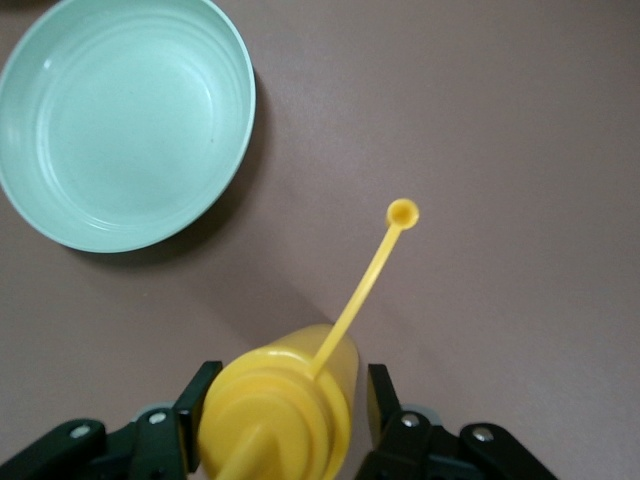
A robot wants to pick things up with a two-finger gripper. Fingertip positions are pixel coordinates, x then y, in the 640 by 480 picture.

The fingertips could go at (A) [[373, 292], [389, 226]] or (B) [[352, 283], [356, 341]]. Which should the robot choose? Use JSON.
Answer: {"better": "B", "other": "too_narrow"}

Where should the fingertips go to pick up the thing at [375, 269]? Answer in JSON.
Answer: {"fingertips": [[364, 330], [398, 190]]}

